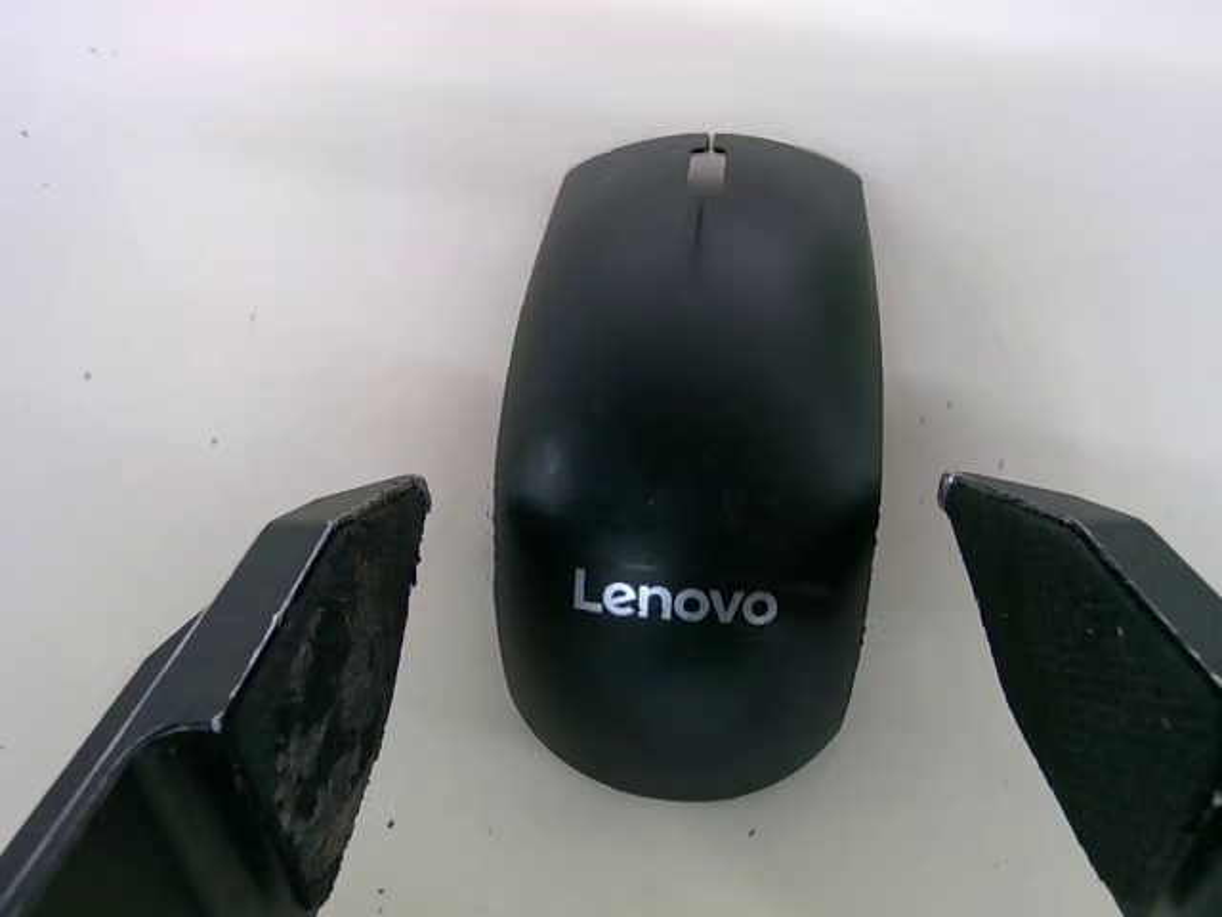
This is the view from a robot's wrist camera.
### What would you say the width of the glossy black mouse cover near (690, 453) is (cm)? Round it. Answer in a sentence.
The width of the glossy black mouse cover near (690, 453) is 5 cm.

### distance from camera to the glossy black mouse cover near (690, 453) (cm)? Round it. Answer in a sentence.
Looking through the camera, the glossy black mouse cover near (690, 453) is about 10 cm away.

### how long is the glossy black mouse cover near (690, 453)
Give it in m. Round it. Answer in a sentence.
At its longest, the glossy black mouse cover near (690, 453) measures roughly 0.10 m.

